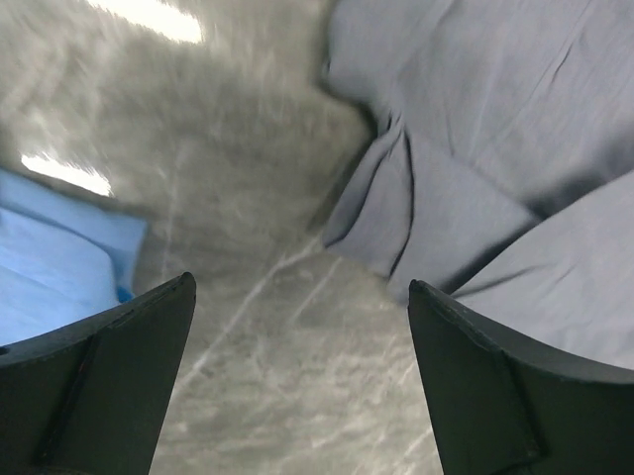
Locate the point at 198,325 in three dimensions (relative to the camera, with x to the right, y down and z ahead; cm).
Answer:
(-6.2, 4.5, 20.6)

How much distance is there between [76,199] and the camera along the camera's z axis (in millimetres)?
164

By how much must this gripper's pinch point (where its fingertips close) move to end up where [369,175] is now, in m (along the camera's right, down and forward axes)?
(0.031, -0.048, 0.032)

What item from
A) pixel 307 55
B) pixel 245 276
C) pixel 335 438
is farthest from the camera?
pixel 335 438

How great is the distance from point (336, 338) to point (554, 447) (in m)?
0.184

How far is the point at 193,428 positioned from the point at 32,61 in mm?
204

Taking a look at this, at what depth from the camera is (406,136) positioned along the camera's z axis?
7.06 inches

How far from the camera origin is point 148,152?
0.166 meters

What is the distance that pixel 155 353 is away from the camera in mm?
113

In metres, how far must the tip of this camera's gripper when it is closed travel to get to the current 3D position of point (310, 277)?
0.068

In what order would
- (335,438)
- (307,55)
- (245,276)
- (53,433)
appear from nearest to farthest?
(53,433) → (307,55) → (245,276) → (335,438)

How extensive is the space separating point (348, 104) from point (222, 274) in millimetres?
105

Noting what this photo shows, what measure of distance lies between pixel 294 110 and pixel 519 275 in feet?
0.586

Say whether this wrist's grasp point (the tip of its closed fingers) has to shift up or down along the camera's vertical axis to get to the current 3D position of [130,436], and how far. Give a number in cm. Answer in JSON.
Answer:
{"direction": "down", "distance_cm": 3.3}

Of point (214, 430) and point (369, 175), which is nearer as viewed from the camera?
point (369, 175)

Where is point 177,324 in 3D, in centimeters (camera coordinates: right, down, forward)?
(-4.7, 2.9, 13.1)

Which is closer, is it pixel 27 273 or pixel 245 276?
pixel 27 273

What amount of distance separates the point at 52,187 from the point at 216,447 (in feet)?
0.594

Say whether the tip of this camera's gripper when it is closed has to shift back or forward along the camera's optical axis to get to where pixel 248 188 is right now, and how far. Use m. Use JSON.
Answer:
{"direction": "forward", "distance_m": 0.037}

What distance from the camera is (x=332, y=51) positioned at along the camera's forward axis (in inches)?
5.87

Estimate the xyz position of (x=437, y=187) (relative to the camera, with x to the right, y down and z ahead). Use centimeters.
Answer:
(6.2, -2.7, 19.7)

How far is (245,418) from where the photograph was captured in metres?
0.241

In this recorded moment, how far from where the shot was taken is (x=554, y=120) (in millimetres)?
221

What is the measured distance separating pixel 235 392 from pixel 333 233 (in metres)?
0.118

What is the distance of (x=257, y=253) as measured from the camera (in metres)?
0.201

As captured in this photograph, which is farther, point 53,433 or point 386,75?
point 386,75

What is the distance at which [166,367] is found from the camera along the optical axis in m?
0.122
